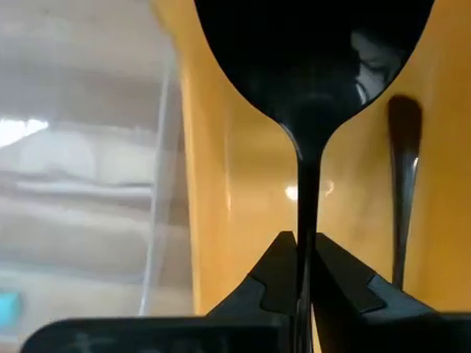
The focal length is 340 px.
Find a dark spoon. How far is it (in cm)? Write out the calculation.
Position in the image: (404, 110)
Edges: (404, 97), (404, 263)
Apparent size = 263 − 97 = 166 px
True size ≈ 9.6 cm
Distance = focal length × true size / apparent size = 340 × 9.6 / 166 = 19.7 cm
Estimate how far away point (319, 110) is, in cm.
8.2
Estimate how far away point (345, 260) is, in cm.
8.3
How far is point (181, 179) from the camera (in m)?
0.189
